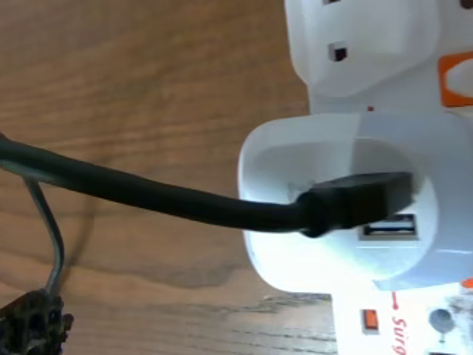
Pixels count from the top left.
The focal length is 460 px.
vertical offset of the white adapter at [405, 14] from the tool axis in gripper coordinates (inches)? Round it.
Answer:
up by 2 inches
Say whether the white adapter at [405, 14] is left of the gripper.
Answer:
no
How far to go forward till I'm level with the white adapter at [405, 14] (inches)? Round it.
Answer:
3 inches
